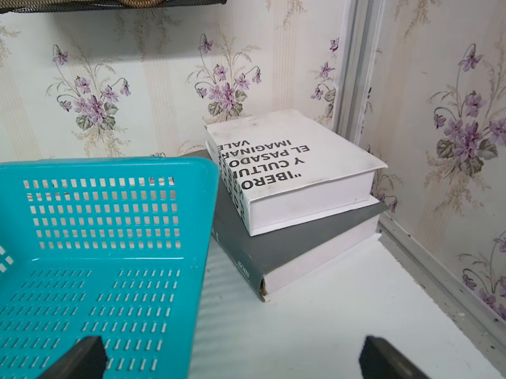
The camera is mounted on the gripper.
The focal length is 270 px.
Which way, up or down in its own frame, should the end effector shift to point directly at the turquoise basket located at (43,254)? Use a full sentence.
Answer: In gripper coordinates, the vertical direction toward the turquoise basket located at (43,254) is down.
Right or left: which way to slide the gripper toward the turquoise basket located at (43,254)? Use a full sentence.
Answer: The turquoise basket located at (43,254) lies to the gripper's left.
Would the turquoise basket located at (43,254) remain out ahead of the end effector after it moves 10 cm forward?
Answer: Yes
